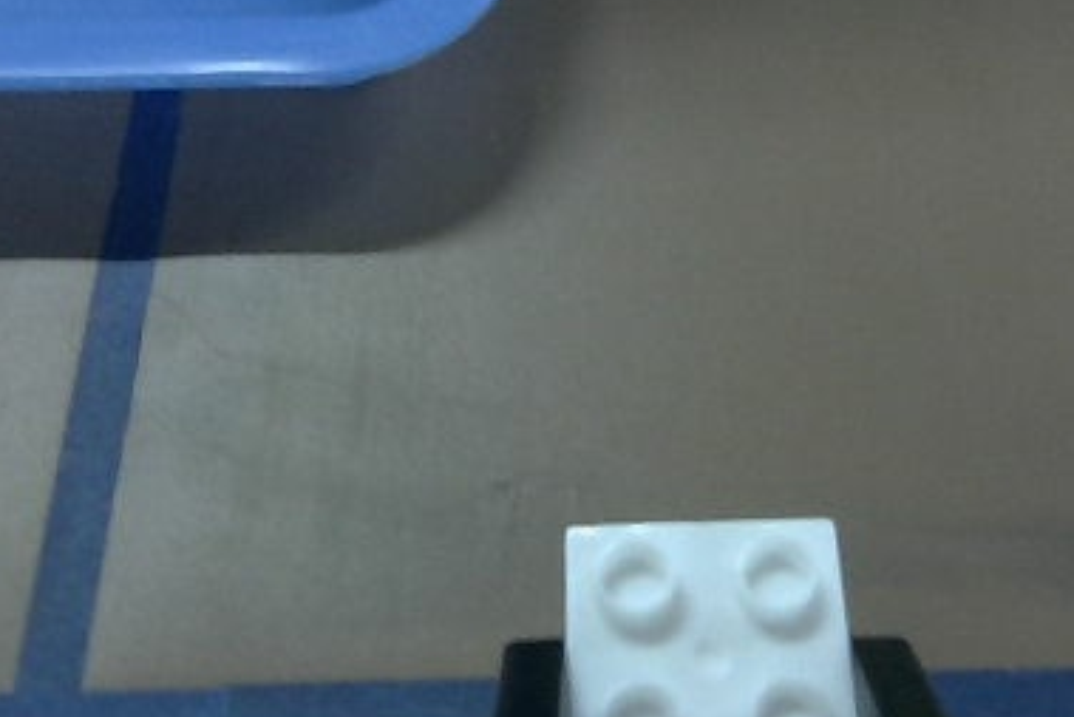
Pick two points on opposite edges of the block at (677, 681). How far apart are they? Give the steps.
True size ~ 3.1 cm
Edge pixels: (567, 684), (850, 677)
Size in the image = sqrt((850 - 567)**2 + (684 - 677)**2) = 283 px
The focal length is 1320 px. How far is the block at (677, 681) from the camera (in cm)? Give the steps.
Depth = focal length * true size / size in the image = 1320 * 3.1 / 283 = 14.5 cm
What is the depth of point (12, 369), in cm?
22.8
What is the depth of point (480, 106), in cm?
26.6
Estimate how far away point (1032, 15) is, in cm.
29.3
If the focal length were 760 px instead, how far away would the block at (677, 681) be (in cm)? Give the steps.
Depth = focal length * true size / size in the image = 760 * 3.1 / 283 = 8.3 cm
